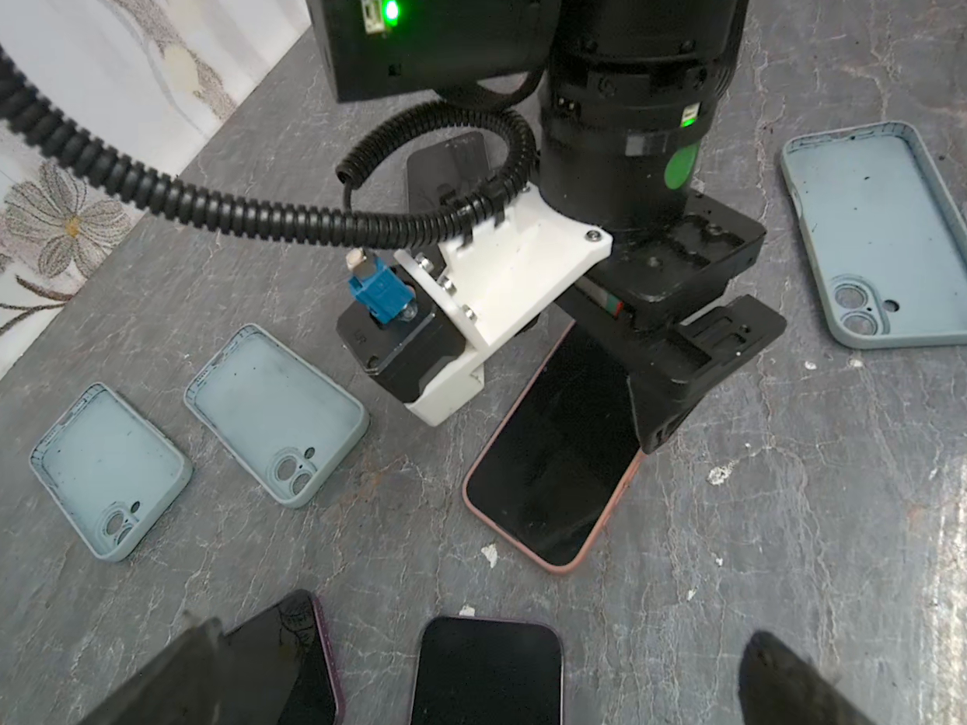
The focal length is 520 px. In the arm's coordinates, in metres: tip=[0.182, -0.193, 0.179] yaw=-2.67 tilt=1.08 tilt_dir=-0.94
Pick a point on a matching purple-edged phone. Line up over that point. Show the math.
Matching purple-edged phone: at (281, 684)
Spot straight below the gripper: (588, 692)
Error right in the image ≈ -0.156 m
Error up in the image ≈ 0.005 m
Image right, in the arm's axes = (cos(yaw), sin(yaw)) = (cos(-2.67), sin(-2.67)) = (-0.891, -0.454)
Image up, in the arm's axes = (-sin(yaw), cos(yaw)) = (0.454, -0.891)
Move = error right * image right + error up * image up = -0.156 * (-0.891, -0.454) + 0.005 * (0.454, -0.891) = (0.141, 0.066) m
Goal = tip + move = (0.182, -0.193) + (0.141, 0.066) = (0.323, -0.127) m
Length of the move = sqrt(0.141^2 + 0.066^2) = 0.156 m
Lined up before the move (within 0.02 m)? 0.156 >= 0.02, so no
